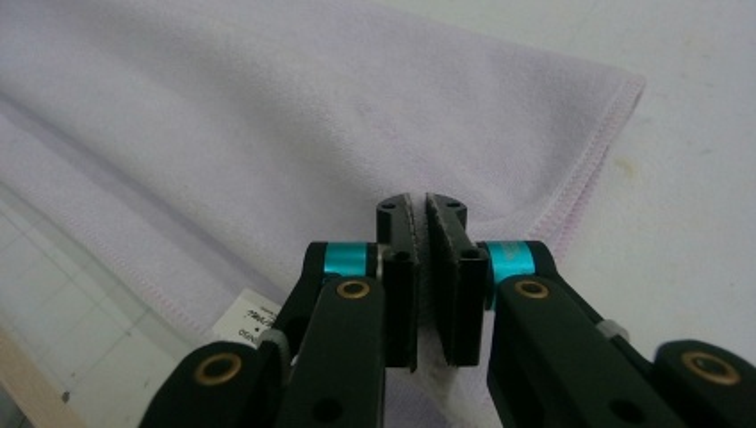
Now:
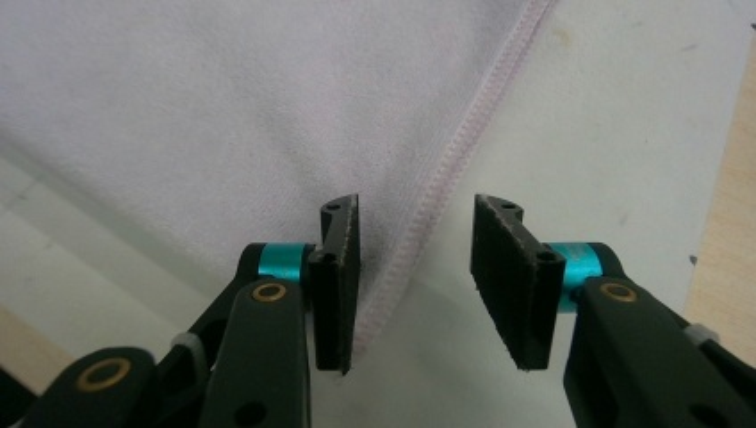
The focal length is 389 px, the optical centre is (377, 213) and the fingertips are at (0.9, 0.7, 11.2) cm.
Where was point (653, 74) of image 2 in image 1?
[731, 206]
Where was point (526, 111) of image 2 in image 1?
[594, 250]
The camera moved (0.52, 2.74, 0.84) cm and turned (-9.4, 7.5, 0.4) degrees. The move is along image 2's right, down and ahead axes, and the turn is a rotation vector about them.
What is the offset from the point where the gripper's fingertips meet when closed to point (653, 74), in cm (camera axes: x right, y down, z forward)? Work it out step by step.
In image 1: (731, 206)
Lens distortion: small
Without the rotation = (731, 206) rotated by (9.4, -7.5, -0.4) degrees = (652, 143)
Disparity in y = 143 - 74 = 69 px
Pixels from centre = 143 - 213 = -70 px
Depth = (focal length * move down - pixels from centre * move ahead) / disparity = (389 * 2.74 - (-70) * 0.84) / 69 = (1065.86 - (-58.8)) / 69 = 1124.66 / 69 = 16.3 cm
Right of the camera ≈ 11.7 cm
Down from the camera ≈ -5.9 cm
Offset = (right, down, depth) - fingertips = (11.7, -5.9, 16.3) - (0.9, 0.7, 11.2) = (10.8, -6.6, 5.1) cm
If I closed now, would that point be between the fingertips? no
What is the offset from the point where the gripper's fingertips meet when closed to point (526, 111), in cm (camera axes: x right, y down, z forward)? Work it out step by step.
In image 1: (594, 250)
Lens distortion: small
Without the rotation = (594, 250) rotated by (9.4, -7.5, -0.4) degrees = (531, 184)
Disparity in y = 184 - 111 = 73 px
Pixels from centre = 184 - 213 = -29 px
Depth = (focal length * move down - pixels from centre * move ahead) / disparity = (389 * 2.74 - (-29) * 0.84) / 73 = (1065.86 - (-24.36)) / 73 = 1090.22 / 73 = 14.9 cm
Right of the camera = (x - centre x) * depth / focal length = (526 - 377) * 14.9 / 389 = 5.7 cm
Down from the camera = (y - centre y) * depth / focal length = (111 - 213) * 14.9 / 389 = -3.9 cm
Offset = (right, down, depth) - fingertips = (5.7, -3.9, 14.9) - (0.9, 0.7, 11.2) = (4.8, -4.6, 3.7) cm
If I closed now, would that point be between the fingertips? no
